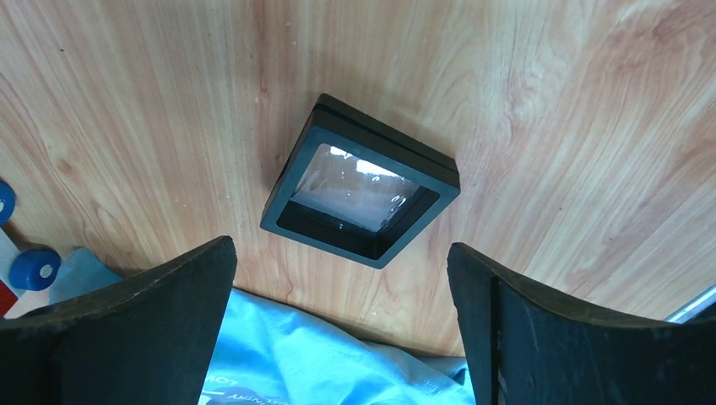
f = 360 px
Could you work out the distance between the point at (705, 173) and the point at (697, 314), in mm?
~127 millimeters

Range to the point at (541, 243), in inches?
~8 inches

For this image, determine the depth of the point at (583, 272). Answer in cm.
~21 centimeters

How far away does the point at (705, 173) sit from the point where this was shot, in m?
~0.16 meters

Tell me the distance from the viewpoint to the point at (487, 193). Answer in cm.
~18 centimeters

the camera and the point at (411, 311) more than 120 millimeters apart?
Yes

